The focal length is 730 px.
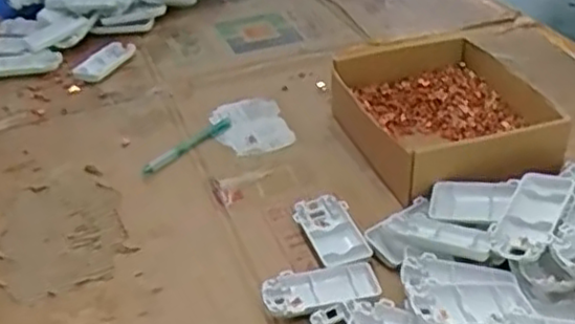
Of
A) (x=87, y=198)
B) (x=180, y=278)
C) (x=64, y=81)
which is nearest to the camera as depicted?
(x=180, y=278)

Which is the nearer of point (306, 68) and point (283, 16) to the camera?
point (306, 68)

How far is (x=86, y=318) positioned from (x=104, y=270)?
5.8cm

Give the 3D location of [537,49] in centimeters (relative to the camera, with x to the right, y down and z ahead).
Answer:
(34.5, -15.4, 100.1)

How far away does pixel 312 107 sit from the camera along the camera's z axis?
2.945 ft

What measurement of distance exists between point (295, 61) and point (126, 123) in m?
0.253

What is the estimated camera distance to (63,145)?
0.822m

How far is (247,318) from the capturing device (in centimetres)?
60.0

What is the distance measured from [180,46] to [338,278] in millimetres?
508

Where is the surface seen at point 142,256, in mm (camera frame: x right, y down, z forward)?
(-135, 88, 680)

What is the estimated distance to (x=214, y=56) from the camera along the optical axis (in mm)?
999

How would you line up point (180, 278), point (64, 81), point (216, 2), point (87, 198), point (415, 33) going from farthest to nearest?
point (216, 2) → point (415, 33) → point (64, 81) → point (87, 198) → point (180, 278)

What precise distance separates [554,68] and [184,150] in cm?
50.4

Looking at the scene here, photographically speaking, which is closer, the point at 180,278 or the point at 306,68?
the point at 180,278

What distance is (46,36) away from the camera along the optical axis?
995 millimetres

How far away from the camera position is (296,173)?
0.775m

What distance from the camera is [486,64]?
0.849m

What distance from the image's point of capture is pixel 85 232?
70.7cm

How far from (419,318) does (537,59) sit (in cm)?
55.2

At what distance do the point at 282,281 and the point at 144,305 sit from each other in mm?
121

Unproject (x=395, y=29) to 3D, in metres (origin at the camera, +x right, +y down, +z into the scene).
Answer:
(0.155, -0.190, 1.044)

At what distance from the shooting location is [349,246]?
66.3 centimetres

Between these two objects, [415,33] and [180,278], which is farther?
[415,33]
